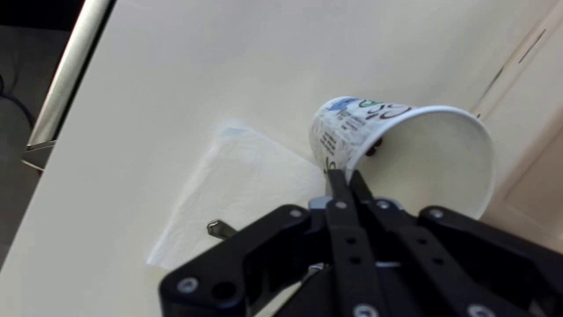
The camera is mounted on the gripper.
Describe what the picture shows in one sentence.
A black robotic gripper is at a printed paper cup tipped on its side on a pale surface, next to a white napkin with a small metal object by it.
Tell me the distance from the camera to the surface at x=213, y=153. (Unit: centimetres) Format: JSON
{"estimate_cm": 31.2}
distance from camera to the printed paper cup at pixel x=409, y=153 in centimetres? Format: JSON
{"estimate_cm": 23.4}
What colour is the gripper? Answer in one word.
Black
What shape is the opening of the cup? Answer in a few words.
Round
